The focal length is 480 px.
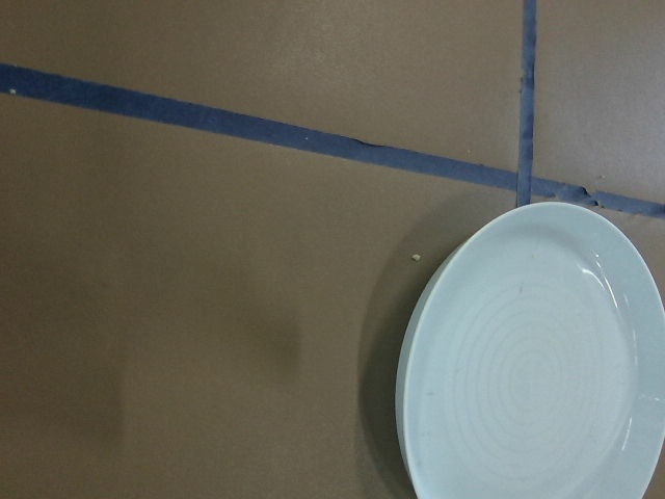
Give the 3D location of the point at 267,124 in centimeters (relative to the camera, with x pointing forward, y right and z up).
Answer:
(20.0, -2.7, 5.3)

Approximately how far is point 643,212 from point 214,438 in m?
0.286

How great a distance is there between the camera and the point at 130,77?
0.582ft

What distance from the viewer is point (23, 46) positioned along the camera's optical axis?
163mm

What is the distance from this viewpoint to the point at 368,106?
8.66 inches

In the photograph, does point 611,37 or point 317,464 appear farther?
point 611,37

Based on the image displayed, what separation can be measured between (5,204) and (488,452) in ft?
0.774

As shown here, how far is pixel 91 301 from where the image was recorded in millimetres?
171

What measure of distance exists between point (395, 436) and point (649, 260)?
0.680 feet

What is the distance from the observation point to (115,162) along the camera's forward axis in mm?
175

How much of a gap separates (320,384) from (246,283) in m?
0.055

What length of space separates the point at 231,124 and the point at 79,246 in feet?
0.239

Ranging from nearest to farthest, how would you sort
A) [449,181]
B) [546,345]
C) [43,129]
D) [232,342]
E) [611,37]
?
[43,129] < [232,342] < [449,181] < [546,345] < [611,37]

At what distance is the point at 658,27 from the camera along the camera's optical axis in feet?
1.034

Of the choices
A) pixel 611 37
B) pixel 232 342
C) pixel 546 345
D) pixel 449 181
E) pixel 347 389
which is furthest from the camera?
pixel 611 37

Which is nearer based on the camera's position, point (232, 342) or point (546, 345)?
point (232, 342)

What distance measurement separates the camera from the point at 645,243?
0.305 meters

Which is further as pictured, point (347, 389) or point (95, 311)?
point (347, 389)

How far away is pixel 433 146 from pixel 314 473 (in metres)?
0.159

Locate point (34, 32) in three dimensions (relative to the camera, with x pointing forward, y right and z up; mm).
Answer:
(165, -102, 75)

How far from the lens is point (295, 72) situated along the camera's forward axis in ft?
0.674

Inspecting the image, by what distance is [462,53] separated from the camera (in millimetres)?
244

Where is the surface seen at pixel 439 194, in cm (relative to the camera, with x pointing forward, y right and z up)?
(23.6, 5.2, 2.8)
